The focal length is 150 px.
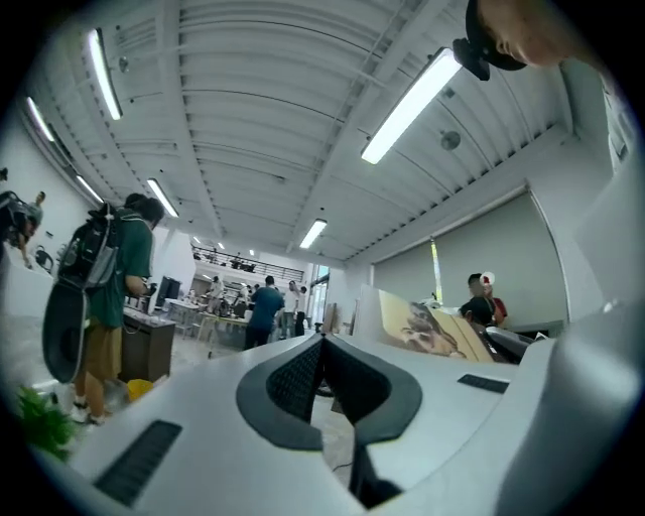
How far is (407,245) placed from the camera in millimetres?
2524

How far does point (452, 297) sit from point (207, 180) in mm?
3935

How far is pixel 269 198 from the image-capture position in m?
2.088

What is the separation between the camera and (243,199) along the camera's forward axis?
2.070 m

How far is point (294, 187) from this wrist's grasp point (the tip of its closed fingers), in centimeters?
214.2

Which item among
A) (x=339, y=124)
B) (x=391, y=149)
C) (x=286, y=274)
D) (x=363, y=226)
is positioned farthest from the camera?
(x=286, y=274)

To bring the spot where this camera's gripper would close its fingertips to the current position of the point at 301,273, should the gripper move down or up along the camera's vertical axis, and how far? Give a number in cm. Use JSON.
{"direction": "down", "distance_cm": 30.4}

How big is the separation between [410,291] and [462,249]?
3.779 feet

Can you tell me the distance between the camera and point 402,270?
2.796 metres

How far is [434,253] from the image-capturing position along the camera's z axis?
221.4cm

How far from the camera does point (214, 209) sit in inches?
87.36

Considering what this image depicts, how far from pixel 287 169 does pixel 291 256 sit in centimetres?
214.0

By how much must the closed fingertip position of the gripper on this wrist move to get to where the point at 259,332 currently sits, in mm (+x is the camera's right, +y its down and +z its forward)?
(-1042, 1116, 2175)

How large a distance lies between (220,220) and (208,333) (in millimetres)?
2385

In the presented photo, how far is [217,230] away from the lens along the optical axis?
2.697 meters

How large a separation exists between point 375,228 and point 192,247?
4.608m

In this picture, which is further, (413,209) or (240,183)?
(413,209)

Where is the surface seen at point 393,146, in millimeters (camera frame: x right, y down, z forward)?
(792, -1280, 1385)

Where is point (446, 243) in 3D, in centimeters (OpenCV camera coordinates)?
(197.2, -28.1, 203.0)

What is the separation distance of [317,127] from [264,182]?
98.5 cm

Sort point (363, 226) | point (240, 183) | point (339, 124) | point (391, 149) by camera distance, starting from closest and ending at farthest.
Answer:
point (339, 124) < point (391, 149) < point (240, 183) < point (363, 226)

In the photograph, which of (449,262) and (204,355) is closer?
(449,262)

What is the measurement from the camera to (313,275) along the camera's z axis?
4.360 m

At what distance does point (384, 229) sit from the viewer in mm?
2786

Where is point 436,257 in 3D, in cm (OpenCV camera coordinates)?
(188.0, -5.9, 217.9)

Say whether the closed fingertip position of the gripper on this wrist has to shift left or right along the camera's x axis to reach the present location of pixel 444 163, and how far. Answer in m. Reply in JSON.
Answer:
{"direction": "right", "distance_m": 1.551}

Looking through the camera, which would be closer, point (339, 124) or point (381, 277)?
point (339, 124)
